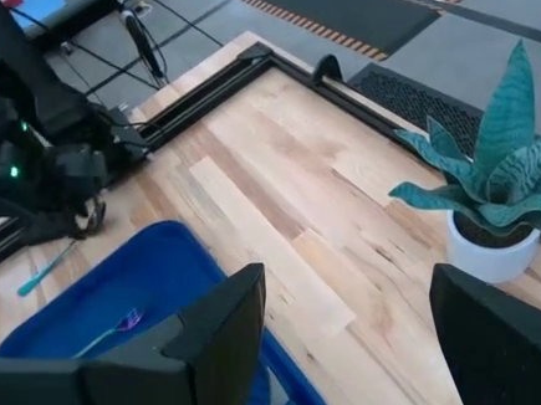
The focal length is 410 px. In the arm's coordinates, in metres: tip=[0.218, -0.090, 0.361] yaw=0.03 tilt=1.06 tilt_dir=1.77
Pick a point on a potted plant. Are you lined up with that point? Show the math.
Potted plant: pixel (526, 172)
Going straight down, the gripper lands: below the picture
Error right in the picture: about 0.127 m
Error up in the picture: about 0.203 m
Picture right, in the arm's axes = (cos(yaw), sin(yaw)) = (cos(0.03), sin(0.03)) = (1.000, 0.030)
Picture up, in the arm's axes = (-sin(yaw), cos(yaw)) = (-0.030, 1.000)
Move = error right * picture right + error up * picture up = 0.127 * (1.000, 0.030) + 0.203 * (-0.030, 1.000) = (0.121, 0.207) m
Target = tip + move = (0.218, -0.090) + (0.121, 0.207) = (0.339, 0.117) m
Length of the move = sqrt(0.121^2 + 0.207^2) = 0.240 m
Lined up (within 0.02 m)? 0.240 >= 0.02, so no
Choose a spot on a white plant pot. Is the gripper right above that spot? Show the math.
White plant pot: pixel (494, 265)
Going straight down, the gripper lands: below the picture
Error right in the picture: about 0.099 m
Error up in the picture: about 0.182 m
Picture right, in the arm's axes = (cos(yaw), sin(yaw)) = (cos(0.03), sin(0.03)) = (1.000, 0.030)
Picture up, in the arm's axes = (-sin(yaw), cos(yaw)) = (-0.030, 1.000)
Move = error right * picture right + error up * picture up = 0.099 * (1.000, 0.030) + 0.182 * (-0.030, 1.000) = (0.094, 0.185) m
Target = tip + move = (0.218, -0.090) + (0.094, 0.185) = (0.312, 0.095) m
Length of the move = sqrt(0.094^2 + 0.185^2) = 0.208 m
Lined up (within 0.02 m)? 0.208 >= 0.02, so no
